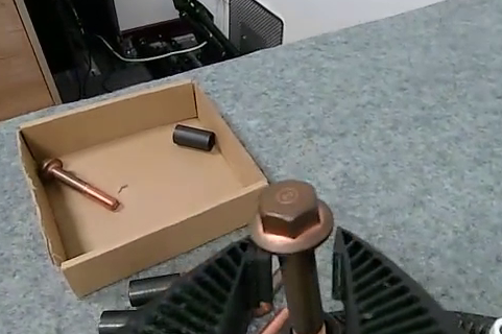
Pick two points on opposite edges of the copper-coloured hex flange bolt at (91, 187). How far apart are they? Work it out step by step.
Real size ≈ 7.7 cm
Edges: (42, 164), (118, 200)
Size in pixels = √((118 − 42)² + (200 − 164)²) = 84 px
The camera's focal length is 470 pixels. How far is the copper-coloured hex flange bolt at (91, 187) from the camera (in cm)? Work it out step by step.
Depth = focal length × real size ÷ size in pixels = 470 × 7.7 ÷ 84 = 43.1 cm
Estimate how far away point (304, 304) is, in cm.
13.4
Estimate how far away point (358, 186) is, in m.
0.43
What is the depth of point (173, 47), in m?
1.82
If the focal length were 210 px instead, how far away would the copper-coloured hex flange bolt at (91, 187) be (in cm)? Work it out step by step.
Depth = focal length × real size ÷ size in pixels = 210 × 7.7 ÷ 84 = 19.2 cm
